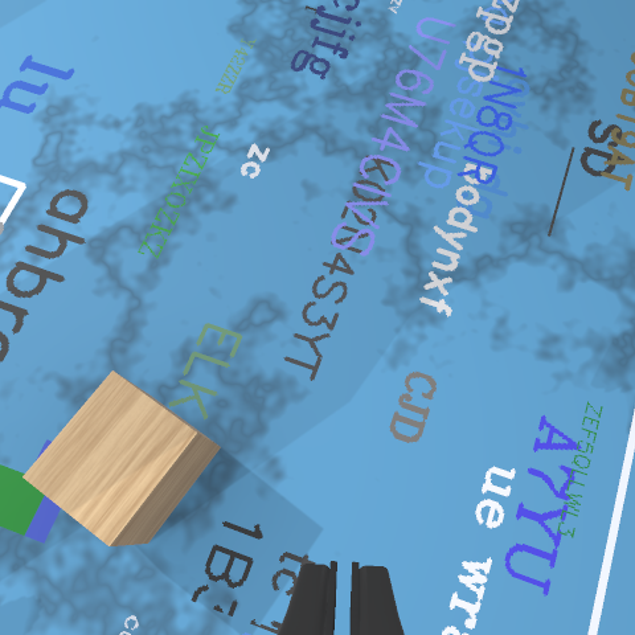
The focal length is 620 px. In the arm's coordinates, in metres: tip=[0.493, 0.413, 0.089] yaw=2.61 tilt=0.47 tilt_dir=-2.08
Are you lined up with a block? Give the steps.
Block: at (122, 463)
Spot straight below the gripper: (345, 571)
Offset right in the picture ~ -0.059 m
Offset up in the picture ~ 0.026 m
Picture right, in the arm's axes = (cos(yaw), sin(yaw)) = (cos(2.61), sin(2.61)) = (-0.862, 0.507)
Picture up, in the arm's axes = (-sin(yaw), cos(yaw)) = (-0.507, -0.862)
Move = offset right * picture right + offset up * picture up = -0.059 * (-0.862, 0.507) + 0.026 * (-0.507, -0.862) = (0.038, -0.052) m
Target = tip + move = (0.493, 0.413) + (0.038, -0.052) = (0.531, 0.361) m
Length of the move = sqrt(0.038**2 + (-0.052)**2) = 0.064 m
Lined up (within 0.02 m)? 0.064 >= 0.02, so no
